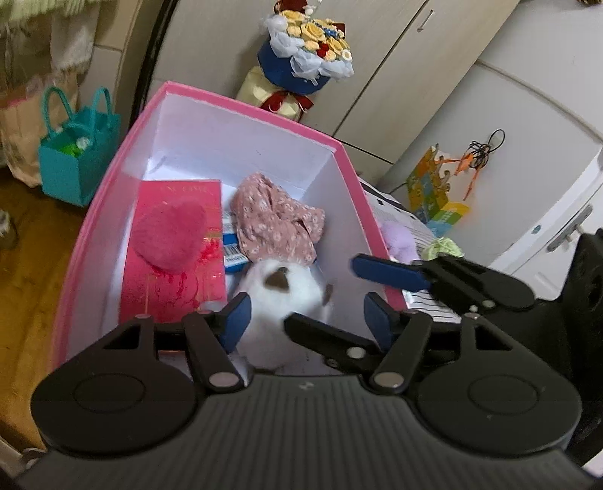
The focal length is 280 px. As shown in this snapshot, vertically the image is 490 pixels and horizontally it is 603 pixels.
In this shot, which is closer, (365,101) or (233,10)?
(233,10)

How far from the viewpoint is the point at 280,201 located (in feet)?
0.908

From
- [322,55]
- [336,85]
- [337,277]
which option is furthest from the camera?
[336,85]

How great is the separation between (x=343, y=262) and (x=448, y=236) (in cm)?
75.5

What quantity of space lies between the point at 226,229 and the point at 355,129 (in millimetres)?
922

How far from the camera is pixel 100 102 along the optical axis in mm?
691

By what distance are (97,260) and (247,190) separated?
145mm

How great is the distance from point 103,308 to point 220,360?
0.501 feet

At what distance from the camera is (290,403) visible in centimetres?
5.1

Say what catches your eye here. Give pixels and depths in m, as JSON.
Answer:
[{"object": "fluffy pink heart", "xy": [169, 237], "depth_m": 0.194}, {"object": "floral pink cloth", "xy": [279, 221], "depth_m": 0.254}, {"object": "pink box", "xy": [249, 111], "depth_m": 0.261}, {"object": "teal bag", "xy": [75, 166], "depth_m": 0.558}]

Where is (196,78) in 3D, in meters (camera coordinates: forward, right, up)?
(0.770, -0.351, 0.500)

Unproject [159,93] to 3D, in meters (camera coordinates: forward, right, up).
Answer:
(0.202, -0.128, 0.123)

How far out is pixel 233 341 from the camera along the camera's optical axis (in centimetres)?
10.8

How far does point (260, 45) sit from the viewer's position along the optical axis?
72.6 centimetres

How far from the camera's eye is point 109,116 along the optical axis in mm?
694

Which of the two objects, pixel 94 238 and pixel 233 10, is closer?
pixel 94 238

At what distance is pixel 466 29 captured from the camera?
2.361ft

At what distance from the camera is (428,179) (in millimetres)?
861
